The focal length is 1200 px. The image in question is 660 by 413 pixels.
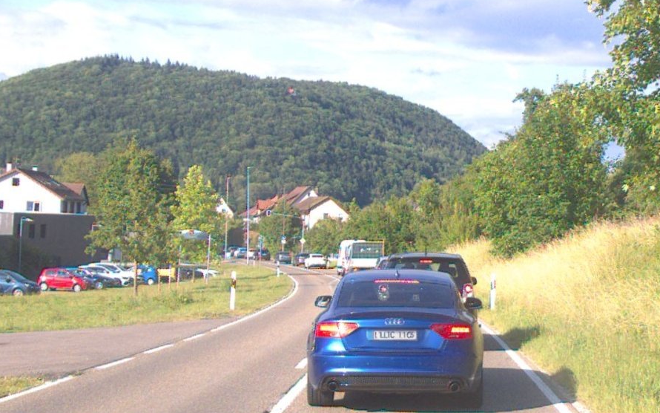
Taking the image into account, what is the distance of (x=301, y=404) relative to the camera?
12676 millimetres

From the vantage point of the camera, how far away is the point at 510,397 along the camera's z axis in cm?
1326

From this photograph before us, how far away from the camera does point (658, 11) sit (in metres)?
22.5

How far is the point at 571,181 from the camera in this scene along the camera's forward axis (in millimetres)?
55371

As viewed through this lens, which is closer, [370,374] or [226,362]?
[370,374]

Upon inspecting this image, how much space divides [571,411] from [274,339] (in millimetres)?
11481

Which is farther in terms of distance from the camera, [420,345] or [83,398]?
[83,398]

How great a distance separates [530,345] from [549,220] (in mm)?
35920

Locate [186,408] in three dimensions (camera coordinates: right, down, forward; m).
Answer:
(-1.43, 1.93, 12.26)

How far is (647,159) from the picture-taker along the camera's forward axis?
2735 centimetres

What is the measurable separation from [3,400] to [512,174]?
52.2 metres

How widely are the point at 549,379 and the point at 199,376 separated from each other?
14.7 feet

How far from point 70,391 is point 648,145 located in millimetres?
13646

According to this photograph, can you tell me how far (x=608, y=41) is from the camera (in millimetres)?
24392

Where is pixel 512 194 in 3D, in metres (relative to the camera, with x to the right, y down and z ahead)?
(9.61, -0.64, 62.47)

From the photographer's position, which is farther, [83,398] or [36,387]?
[36,387]

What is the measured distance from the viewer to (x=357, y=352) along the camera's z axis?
11.5 m

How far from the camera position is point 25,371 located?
1708cm

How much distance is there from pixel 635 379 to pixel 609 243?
99.1 feet

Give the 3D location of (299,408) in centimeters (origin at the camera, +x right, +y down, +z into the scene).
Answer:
(-31, 196, 1232)

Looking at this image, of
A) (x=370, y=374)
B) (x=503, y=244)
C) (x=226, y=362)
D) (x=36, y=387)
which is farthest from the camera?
(x=503, y=244)

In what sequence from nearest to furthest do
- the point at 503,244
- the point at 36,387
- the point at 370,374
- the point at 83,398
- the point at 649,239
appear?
the point at 370,374, the point at 83,398, the point at 36,387, the point at 649,239, the point at 503,244

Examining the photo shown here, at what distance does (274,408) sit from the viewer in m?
12.3
